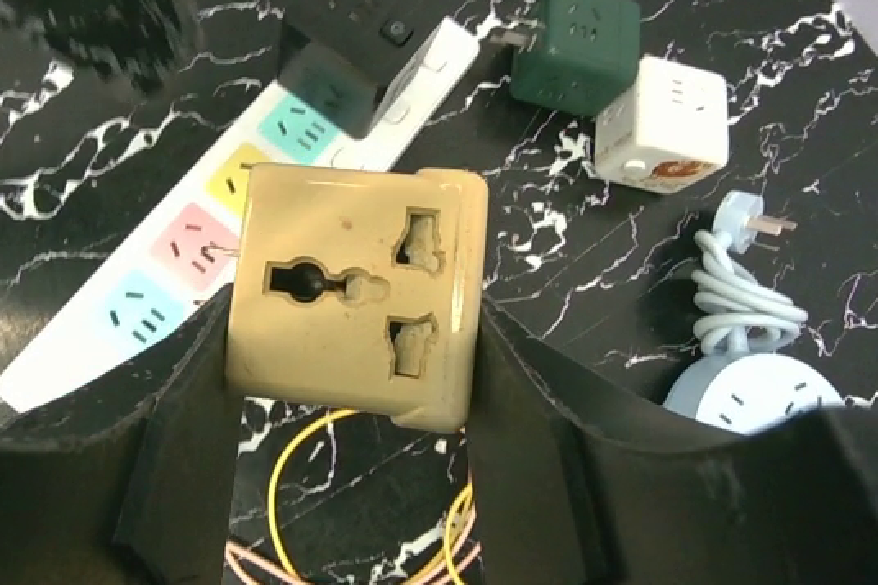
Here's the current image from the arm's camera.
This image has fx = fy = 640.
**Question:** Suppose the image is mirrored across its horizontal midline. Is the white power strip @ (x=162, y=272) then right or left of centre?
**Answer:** left

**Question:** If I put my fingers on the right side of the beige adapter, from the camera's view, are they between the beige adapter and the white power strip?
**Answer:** no

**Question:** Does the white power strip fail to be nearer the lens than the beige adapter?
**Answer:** yes

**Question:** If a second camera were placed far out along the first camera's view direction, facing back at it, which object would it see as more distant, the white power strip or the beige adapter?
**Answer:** the beige adapter

